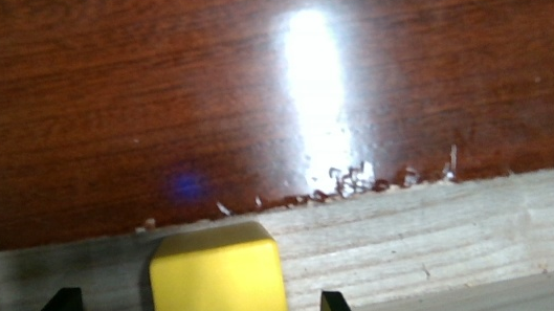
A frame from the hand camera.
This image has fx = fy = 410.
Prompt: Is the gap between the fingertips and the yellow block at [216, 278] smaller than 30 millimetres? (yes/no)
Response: yes

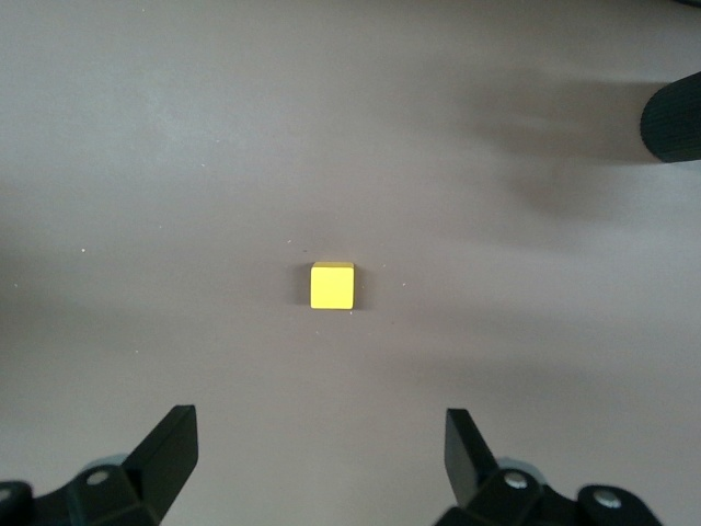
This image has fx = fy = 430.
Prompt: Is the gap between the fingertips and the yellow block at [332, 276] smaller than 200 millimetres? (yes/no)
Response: no

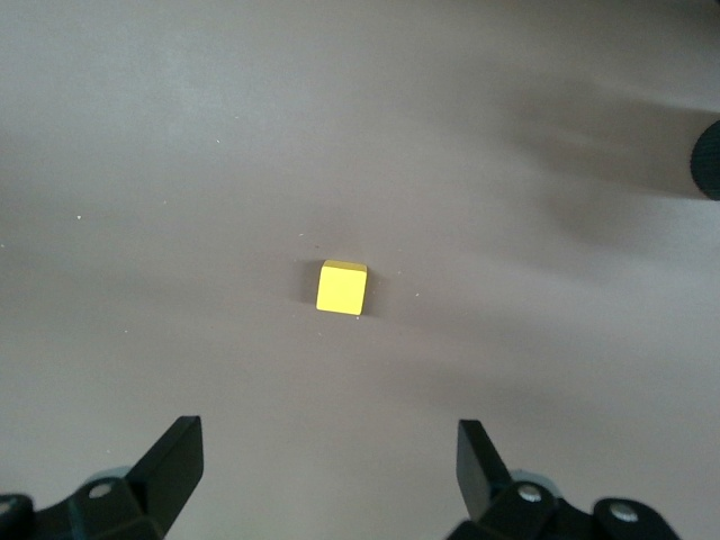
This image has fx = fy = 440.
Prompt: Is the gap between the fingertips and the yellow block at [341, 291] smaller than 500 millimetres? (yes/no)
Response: yes

